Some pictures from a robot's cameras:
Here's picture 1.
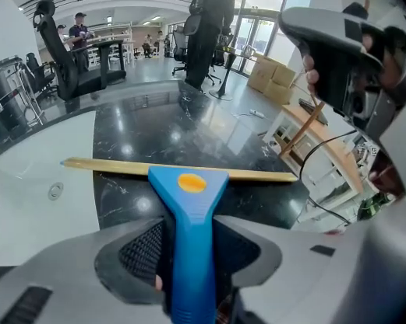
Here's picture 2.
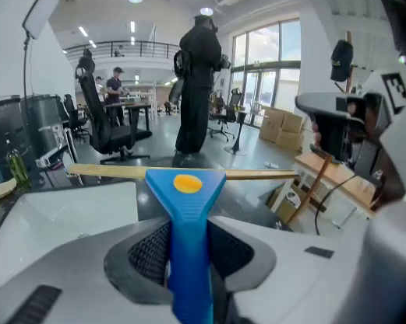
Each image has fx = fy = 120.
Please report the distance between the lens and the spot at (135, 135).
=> ~0.95 metres.
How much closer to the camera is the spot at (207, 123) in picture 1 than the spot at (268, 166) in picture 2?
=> 1.53 metres.
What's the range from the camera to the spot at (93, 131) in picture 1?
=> ~0.16 metres.
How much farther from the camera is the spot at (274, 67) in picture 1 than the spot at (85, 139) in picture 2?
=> 0.37 metres.
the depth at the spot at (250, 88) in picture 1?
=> ~2.85 metres.
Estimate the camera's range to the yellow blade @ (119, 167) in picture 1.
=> ~0.12 metres.
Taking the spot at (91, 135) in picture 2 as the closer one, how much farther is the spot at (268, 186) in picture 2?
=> ~0.54 metres.
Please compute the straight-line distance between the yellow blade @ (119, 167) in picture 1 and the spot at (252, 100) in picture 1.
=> ~2.66 metres.
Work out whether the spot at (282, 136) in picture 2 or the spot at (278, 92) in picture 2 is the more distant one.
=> The spot at (278, 92) in picture 2.
